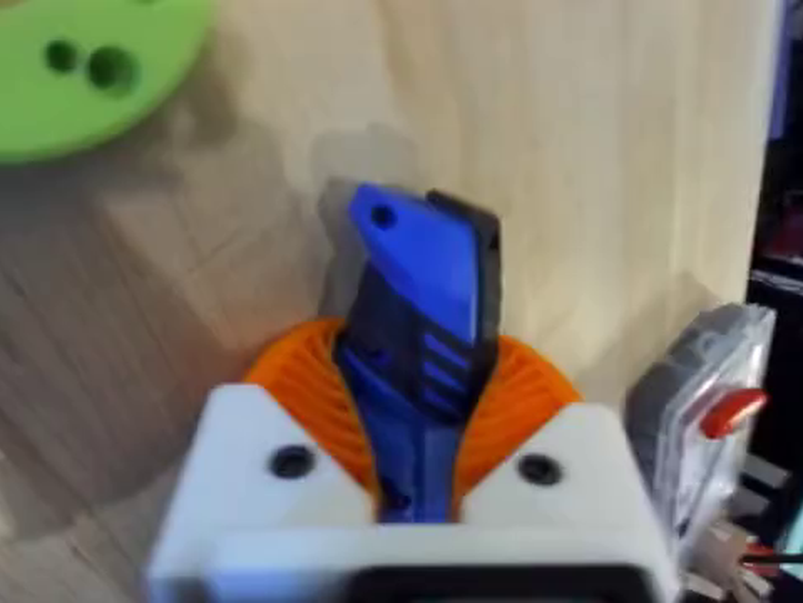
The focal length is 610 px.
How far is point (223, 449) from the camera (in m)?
0.130
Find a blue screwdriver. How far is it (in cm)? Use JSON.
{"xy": [419, 310], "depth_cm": 17.0}
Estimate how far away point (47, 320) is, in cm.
13.4
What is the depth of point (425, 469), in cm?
17.4
